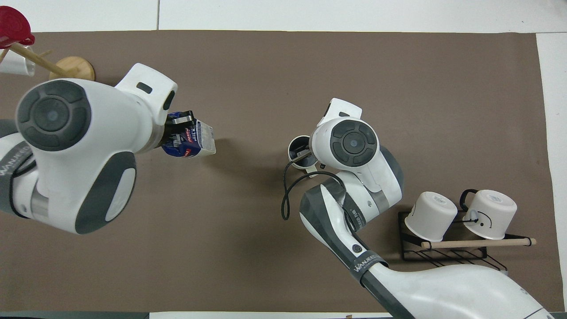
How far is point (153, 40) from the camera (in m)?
0.89
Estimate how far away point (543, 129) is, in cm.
86.4
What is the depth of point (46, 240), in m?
0.83
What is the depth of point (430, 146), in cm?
85.4
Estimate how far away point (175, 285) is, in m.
0.81
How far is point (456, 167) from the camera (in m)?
0.85
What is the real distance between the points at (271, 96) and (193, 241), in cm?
46.2
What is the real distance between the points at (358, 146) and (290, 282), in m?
0.53
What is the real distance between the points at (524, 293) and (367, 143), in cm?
24.9
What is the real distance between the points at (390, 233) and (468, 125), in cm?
38.5
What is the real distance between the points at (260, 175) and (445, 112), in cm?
56.1
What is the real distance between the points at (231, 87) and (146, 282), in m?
0.58
